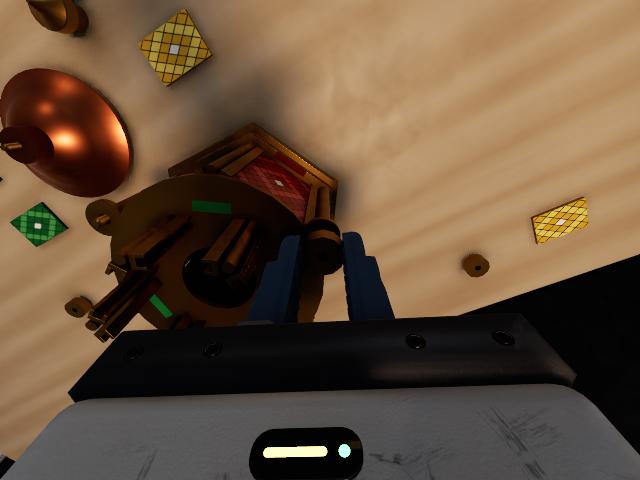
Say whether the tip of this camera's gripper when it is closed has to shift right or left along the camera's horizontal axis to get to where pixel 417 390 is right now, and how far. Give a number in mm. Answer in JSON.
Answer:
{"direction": "right", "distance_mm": 18}

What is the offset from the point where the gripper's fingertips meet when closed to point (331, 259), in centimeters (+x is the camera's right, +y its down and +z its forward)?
(0.5, 0.6, -0.7)

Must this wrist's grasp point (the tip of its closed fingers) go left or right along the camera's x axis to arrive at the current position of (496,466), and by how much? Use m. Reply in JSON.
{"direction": "right", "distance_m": 0.026}

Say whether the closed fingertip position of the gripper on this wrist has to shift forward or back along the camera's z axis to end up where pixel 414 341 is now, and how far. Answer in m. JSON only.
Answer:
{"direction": "back", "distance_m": 0.096}

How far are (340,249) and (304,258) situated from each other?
0.069 feet

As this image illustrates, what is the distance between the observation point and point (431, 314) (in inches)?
14.00

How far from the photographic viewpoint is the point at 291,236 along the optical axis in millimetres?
157

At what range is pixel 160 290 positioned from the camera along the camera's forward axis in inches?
7.92

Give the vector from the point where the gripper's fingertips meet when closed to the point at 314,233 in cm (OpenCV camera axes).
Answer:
(-0.5, -0.9, -0.7)

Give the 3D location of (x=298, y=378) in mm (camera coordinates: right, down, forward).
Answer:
(-5, 30, 61)

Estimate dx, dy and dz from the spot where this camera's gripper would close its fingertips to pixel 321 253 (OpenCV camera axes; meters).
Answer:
(-0.001, 0.003, 0.002)

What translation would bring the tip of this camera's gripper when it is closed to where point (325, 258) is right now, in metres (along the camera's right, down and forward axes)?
(0.002, 0.006, -0.004)

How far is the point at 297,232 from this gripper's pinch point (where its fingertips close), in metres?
0.024

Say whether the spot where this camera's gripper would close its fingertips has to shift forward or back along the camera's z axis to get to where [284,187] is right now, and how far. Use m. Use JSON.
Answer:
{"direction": "forward", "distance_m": 0.053}

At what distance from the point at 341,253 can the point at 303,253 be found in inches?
0.83

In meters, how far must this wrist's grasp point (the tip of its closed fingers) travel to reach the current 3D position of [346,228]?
0.145

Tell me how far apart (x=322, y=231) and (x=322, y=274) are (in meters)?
0.025

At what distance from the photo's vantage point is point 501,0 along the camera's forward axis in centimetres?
21.6

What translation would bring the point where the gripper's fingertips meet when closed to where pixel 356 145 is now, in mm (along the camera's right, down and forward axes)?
(33, -96, 102)

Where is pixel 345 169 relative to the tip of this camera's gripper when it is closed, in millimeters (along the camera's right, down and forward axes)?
(24, -75, 113)
